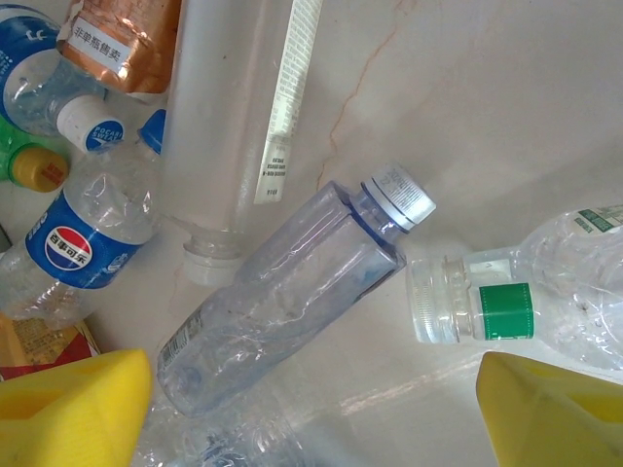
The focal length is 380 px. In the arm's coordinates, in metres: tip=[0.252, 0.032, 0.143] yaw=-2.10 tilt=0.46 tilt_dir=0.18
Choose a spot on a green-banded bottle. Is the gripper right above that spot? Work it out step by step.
Green-banded bottle: at (516, 306)
Going straight down, the gripper lands at: (371, 285)
Offset right in the picture ≈ 0.060 m
Offset up in the picture ≈ -0.003 m
Picture right, in the arm's axes = (cos(yaw), sin(yaw)) = (cos(-2.10), sin(-2.10)) = (-0.505, -0.863)
Picture up, in the arm's axes = (-sin(yaw), cos(yaw)) = (0.863, -0.505)
Move = offset right · picture right + offset up · picture up = 0.060 · (-0.505, -0.863) + (-0.003) · (0.863, -0.505) = (-0.033, -0.050) m
Goal = tip + move = (0.252, 0.032) + (-0.033, -0.050) = (0.219, -0.018) m
Length of the move = √((-0.033)² + (-0.050)²) = 0.060 m
Lined up (within 0.02 m)? 0.060 ≥ 0.02, so no
